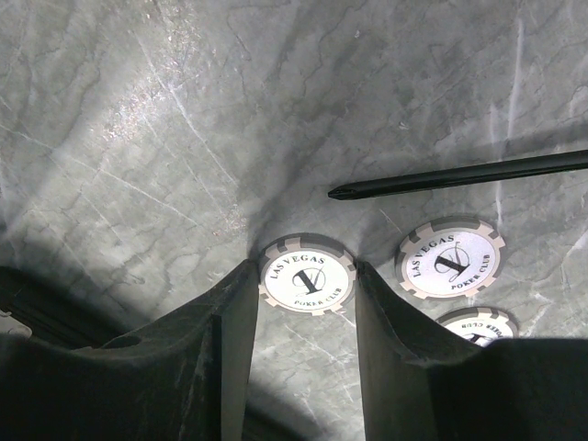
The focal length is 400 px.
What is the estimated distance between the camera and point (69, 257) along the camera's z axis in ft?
0.518

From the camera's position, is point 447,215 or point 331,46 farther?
point 447,215

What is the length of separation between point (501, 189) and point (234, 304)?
90mm

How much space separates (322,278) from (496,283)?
68mm

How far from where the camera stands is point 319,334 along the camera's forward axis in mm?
177

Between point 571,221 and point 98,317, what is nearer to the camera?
point 571,221

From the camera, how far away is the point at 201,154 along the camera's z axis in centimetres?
12.6

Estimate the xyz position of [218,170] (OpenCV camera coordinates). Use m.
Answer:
(-0.024, -0.016, 0.129)

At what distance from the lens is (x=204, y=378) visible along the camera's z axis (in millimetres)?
77

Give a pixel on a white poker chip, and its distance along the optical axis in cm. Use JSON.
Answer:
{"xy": [306, 277], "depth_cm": 15.0}

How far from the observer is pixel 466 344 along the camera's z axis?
0.071 m

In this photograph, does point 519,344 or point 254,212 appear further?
point 254,212

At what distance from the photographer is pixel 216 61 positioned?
108 millimetres

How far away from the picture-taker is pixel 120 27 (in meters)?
0.104

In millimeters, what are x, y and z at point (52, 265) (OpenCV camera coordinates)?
(-93, 17, 161)

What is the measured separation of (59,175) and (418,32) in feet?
0.388

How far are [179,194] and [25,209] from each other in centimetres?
5.7

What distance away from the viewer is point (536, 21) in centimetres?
9.4
